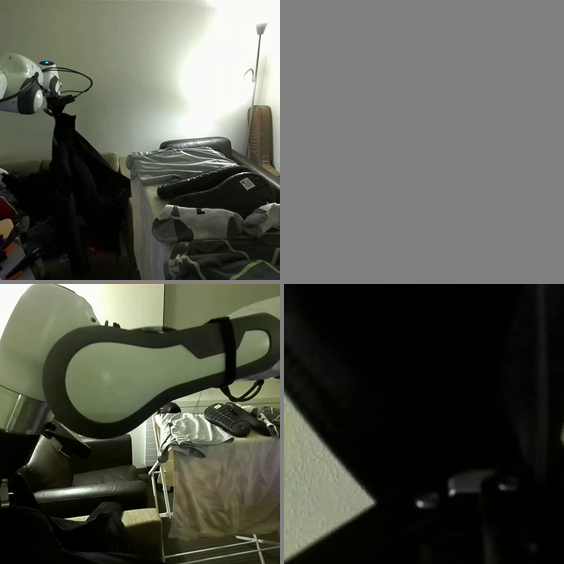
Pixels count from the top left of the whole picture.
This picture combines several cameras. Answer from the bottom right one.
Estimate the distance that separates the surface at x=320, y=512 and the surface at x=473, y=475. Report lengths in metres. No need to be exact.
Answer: approx. 0.45 m
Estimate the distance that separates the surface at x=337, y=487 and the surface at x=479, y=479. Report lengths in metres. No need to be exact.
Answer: approx. 0.47 m
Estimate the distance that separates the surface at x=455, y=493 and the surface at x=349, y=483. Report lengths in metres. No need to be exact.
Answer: approx. 0.47 m
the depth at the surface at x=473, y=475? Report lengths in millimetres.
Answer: approx. 134 mm
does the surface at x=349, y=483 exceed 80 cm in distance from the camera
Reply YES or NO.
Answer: NO
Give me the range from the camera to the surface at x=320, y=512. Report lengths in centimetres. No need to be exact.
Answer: approx. 56 cm
